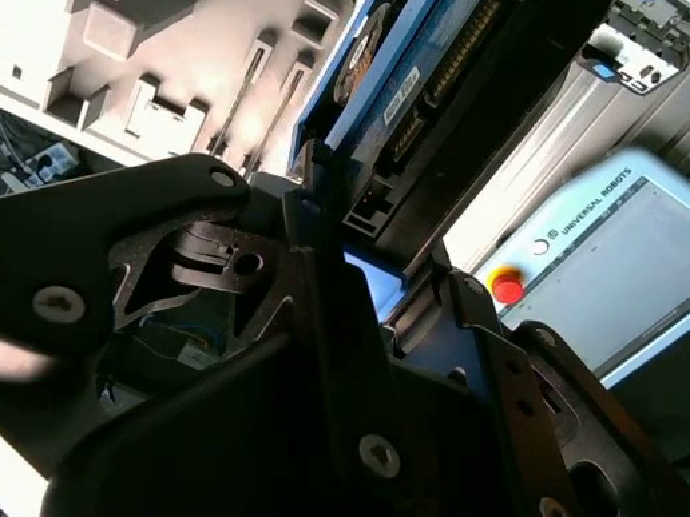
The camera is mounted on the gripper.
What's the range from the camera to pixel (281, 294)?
10.0 centimeters

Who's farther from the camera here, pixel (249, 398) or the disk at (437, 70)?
the disk at (437, 70)

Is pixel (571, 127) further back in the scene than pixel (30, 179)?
no

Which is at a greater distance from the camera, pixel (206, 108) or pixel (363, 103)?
pixel (206, 108)

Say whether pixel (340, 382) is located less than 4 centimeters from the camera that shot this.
no

